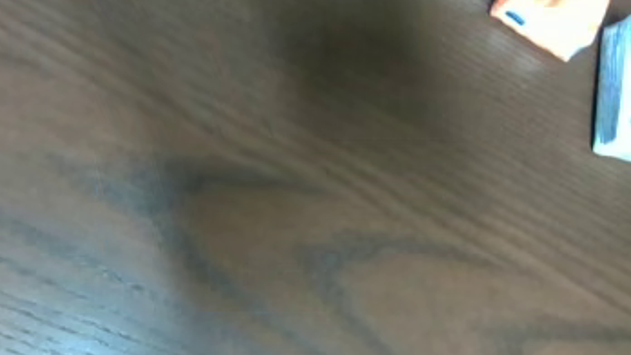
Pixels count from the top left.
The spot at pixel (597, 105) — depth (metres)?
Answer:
0.332 metres.
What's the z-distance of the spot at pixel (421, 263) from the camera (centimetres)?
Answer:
29.5 centimetres.
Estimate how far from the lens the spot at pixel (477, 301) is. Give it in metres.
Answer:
0.299 metres.
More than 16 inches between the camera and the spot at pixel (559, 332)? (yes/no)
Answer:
No.
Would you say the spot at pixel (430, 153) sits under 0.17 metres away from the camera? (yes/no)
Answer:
No.
